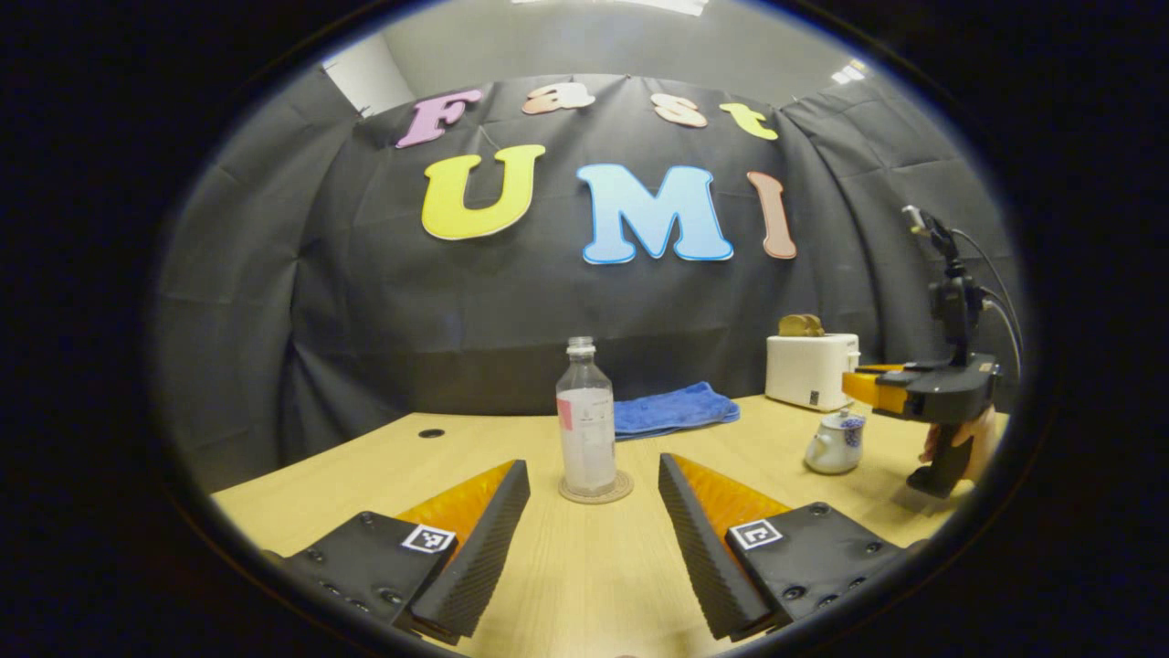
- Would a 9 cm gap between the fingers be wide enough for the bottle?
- Yes
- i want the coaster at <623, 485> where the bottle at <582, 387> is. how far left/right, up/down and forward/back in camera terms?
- Left: 5 cm, up: 14 cm, back: 2 cm
